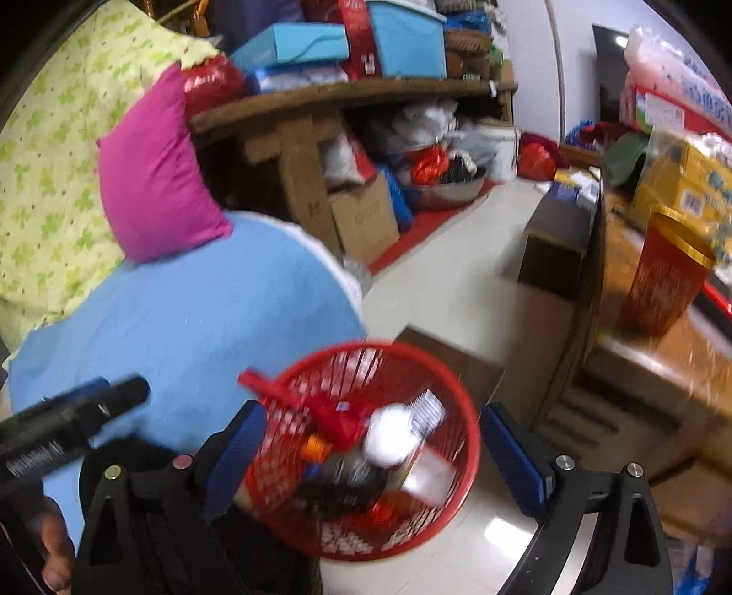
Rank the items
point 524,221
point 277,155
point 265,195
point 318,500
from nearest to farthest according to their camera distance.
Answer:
point 318,500 < point 277,155 < point 265,195 < point 524,221

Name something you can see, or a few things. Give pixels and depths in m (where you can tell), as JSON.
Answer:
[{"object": "red paper cup", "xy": [663, 274]}, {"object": "worktop", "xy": [663, 366]}, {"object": "white crumpled wad", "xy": [389, 434], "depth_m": 0.247}]

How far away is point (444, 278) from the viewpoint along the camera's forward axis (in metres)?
0.92

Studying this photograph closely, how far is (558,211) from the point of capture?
2.420 feet

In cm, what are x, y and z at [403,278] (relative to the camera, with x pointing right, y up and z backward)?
(11.3, 15.0, -96.1)

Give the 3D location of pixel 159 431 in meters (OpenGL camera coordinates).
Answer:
(-0.230, -0.119, -0.226)

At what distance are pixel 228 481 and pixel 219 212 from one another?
20.42 inches

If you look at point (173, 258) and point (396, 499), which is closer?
point (396, 499)

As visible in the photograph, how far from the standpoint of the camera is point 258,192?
0.89 metres

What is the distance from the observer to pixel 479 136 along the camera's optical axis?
120.4cm

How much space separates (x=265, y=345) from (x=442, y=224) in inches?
41.53

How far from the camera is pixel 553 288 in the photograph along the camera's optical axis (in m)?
0.76

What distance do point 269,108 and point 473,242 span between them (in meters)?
0.89

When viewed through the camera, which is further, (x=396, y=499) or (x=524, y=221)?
(x=524, y=221)

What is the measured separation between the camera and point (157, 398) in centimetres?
24.2

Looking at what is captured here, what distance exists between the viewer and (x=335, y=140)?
0.67 m

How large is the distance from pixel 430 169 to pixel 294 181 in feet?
2.29

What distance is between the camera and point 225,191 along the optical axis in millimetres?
971
